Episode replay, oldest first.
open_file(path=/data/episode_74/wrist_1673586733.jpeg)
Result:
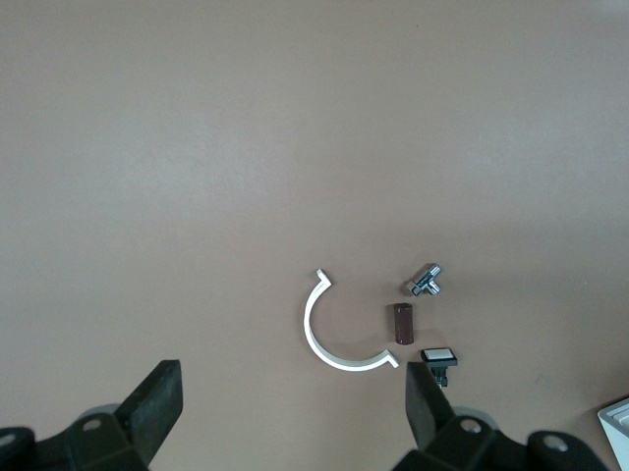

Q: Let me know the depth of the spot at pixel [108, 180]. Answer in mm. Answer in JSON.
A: {"value_mm": 606}
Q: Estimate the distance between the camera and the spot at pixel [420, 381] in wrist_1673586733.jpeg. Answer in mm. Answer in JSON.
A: {"value_mm": 133}
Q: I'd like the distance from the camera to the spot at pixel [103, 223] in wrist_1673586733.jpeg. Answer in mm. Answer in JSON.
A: {"value_mm": 613}
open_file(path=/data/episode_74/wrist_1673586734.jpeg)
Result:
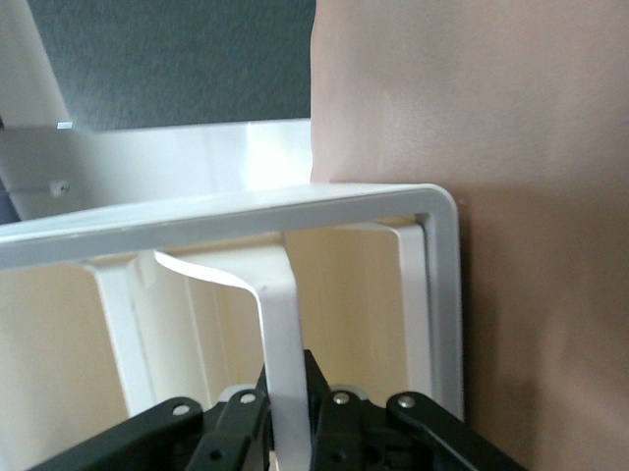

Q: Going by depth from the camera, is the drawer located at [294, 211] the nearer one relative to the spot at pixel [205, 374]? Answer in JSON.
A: {"value": true}
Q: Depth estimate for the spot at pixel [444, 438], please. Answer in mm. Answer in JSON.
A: {"value_mm": 98}
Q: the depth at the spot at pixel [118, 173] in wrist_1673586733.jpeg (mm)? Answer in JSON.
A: {"value_mm": 604}
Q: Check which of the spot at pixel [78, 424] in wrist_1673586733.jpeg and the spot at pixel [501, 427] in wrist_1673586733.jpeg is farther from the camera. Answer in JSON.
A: {"value": "spot at pixel [501, 427] in wrist_1673586733.jpeg"}
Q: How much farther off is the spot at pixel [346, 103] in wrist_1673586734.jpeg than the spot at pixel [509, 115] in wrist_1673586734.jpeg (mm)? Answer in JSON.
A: {"value_mm": 234}
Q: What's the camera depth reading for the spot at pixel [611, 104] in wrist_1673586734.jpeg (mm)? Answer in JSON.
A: {"value_mm": 103}
